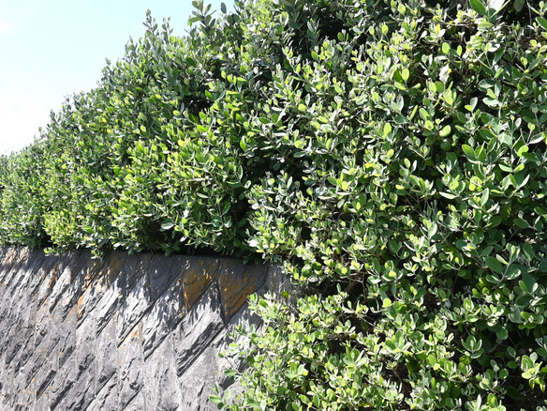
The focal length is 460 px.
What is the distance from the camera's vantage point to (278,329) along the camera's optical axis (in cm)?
272

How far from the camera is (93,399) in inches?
179

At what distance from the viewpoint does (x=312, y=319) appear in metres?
2.55

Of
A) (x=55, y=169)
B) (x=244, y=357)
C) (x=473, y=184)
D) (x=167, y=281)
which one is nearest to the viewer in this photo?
(x=473, y=184)

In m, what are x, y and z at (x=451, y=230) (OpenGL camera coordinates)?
(0.79, -0.11, -1.96)

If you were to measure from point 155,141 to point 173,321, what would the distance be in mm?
1529

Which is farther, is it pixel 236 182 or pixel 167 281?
pixel 167 281

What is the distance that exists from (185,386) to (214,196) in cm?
141

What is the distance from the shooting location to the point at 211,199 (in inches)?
127

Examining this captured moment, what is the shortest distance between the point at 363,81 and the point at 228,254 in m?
1.76

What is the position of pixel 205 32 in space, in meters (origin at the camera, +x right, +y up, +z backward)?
(-0.53, 1.35, -3.62)

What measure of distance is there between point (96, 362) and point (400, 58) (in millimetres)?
4028

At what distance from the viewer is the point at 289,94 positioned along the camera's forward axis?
108 inches

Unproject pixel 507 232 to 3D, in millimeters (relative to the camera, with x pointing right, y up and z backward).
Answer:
(1044, -119, -1967)

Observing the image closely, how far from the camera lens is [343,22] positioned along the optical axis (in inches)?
116

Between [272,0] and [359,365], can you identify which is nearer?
[359,365]

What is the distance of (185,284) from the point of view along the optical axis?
3681mm

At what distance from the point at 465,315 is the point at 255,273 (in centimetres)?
159

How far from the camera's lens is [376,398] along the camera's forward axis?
215 centimetres

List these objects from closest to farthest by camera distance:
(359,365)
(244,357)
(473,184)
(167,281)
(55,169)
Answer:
(473,184) → (359,365) → (244,357) → (167,281) → (55,169)

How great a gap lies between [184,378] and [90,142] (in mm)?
3105

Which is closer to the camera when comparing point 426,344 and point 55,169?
point 426,344

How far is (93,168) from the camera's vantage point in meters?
5.28
